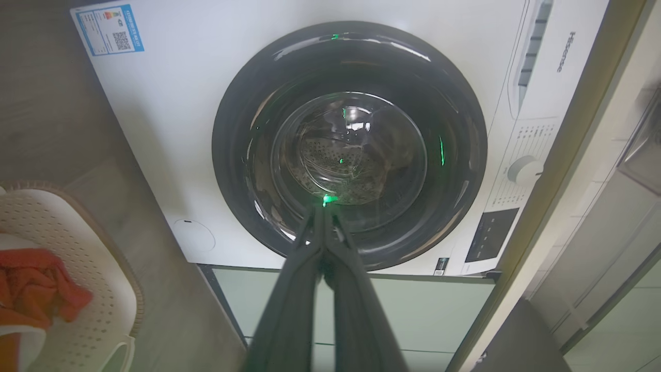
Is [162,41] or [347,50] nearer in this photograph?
[347,50]

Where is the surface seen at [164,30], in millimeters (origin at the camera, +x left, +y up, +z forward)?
(260, 236, 397)

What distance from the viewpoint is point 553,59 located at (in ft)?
1.118

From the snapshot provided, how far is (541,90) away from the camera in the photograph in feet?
1.196

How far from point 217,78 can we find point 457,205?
1.546 ft

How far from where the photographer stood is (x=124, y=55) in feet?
1.405

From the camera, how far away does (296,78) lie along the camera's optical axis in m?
0.390

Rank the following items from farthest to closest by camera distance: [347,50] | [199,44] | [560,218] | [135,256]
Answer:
[135,256] → [560,218] → [199,44] → [347,50]

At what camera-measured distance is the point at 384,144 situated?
0.459 meters

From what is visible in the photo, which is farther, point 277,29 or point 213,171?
point 213,171

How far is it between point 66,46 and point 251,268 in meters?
0.617

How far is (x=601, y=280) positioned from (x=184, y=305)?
1188 mm

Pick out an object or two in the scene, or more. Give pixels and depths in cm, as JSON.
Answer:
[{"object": "basket", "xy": [82, 258], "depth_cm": 35.9}]

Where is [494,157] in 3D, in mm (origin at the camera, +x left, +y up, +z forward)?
(-286, 35, 430)

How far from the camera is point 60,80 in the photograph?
0.404m

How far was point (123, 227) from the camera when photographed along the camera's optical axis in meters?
0.531

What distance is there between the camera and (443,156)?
0.423 metres

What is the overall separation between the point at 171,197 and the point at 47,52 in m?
0.338
